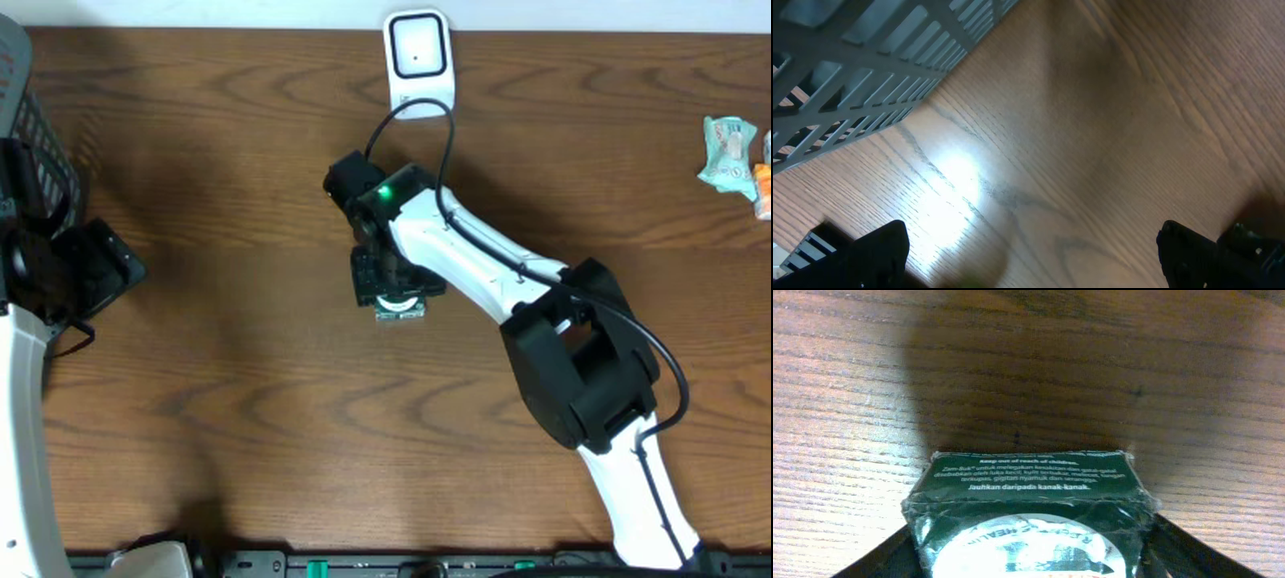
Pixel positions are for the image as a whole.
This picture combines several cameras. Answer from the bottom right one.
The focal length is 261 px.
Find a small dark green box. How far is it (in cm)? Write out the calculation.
Position in the image: (1026, 506)
Edges: (903, 514), (1153, 514)
Size in the image = 1153 - 903 = 250 px
Real size ≈ 6.2 cm
Distance = focal length * real size / size in the image = 261 * 6.2 / 250 = 6.5 cm
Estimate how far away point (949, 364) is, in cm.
7.2
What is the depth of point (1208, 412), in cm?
7.9
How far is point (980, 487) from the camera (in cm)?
6.7
